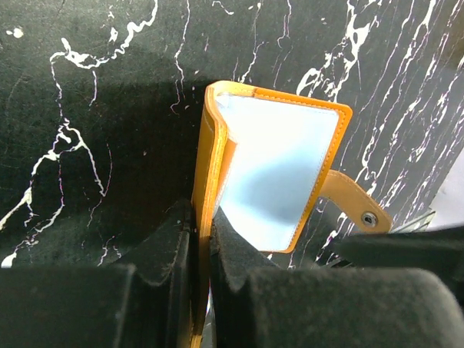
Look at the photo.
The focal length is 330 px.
teleop check: sideways distance from claw to the orange-tan leather wallet in cm?
Answer:
4 cm to the right
From the fingertips, how far forward (along the gripper axis) is the orange-tan leather wallet in cm?
Answer:
4 cm
